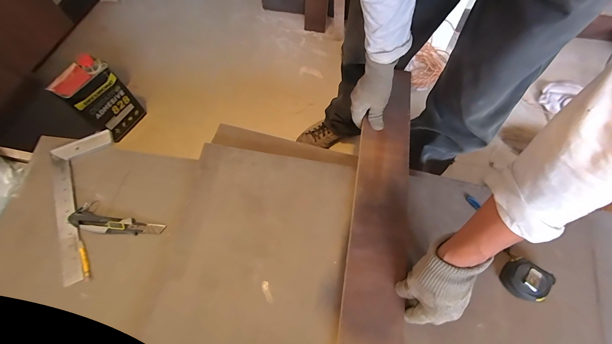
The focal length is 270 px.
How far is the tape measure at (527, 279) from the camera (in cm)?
46.8
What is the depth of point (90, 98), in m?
0.912
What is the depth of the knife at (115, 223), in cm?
53.7
